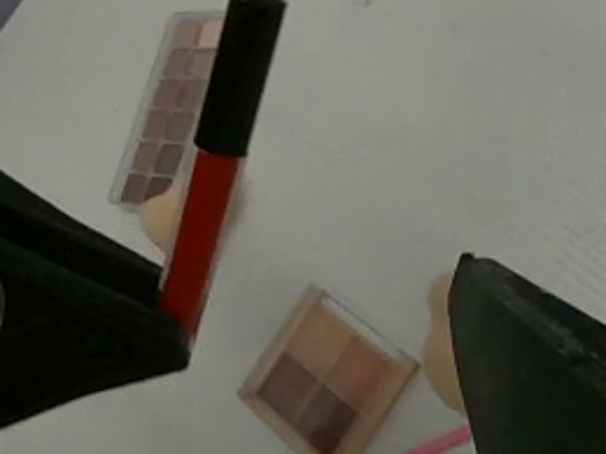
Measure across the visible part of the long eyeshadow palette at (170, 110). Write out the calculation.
Actual size ≈ 12.4 cm
Edges: (140, 201), (204, 14)
Size in the image = √((204 − 140)² + (201 − 14)²) = 198 px
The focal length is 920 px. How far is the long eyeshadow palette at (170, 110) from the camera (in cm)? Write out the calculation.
Distance = focal length × actual size / size in the image = 920 × 12.4 / 198 = 57.6 cm
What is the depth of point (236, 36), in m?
0.21
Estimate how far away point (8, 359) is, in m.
0.23
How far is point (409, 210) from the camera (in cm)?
44.0
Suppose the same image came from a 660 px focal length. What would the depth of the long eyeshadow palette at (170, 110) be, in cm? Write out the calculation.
Distance = focal length × actual size / size in the image = 660 × 12.4 / 198 = 41.3 cm
